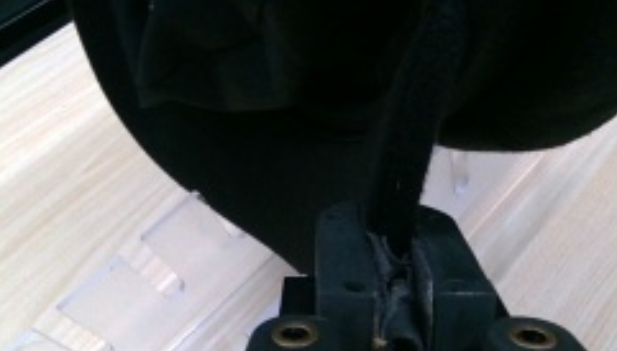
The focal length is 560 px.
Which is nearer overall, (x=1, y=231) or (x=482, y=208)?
(x=482, y=208)

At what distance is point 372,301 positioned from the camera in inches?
3.07

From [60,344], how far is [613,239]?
0.781 ft

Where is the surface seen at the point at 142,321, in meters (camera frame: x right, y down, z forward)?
(-0.070, 0.062, 0.233)

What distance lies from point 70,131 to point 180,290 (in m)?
0.194

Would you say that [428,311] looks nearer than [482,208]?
Yes

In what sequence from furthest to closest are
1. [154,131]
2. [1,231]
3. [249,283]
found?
[1,231]
[249,283]
[154,131]

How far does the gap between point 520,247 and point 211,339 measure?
15.0 centimetres

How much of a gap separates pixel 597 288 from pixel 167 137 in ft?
0.620

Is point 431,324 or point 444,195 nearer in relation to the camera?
point 431,324

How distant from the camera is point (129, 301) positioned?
0.222 m

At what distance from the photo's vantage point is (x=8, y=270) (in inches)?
12.33

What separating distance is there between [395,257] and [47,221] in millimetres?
289

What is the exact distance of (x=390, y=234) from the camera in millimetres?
98

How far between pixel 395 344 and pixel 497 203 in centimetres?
20.4

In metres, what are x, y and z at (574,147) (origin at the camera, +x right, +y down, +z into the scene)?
(0.139, -0.015, 0.285)

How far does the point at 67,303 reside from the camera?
202 millimetres

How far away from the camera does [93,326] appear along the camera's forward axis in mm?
215

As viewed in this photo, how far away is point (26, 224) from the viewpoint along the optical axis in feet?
1.098

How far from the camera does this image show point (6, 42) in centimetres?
104.5

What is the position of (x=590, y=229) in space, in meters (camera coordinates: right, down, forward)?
(0.131, 0.025, 0.251)

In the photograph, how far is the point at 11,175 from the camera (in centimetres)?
36.7

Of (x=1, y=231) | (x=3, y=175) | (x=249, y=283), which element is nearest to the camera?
(x=249, y=283)
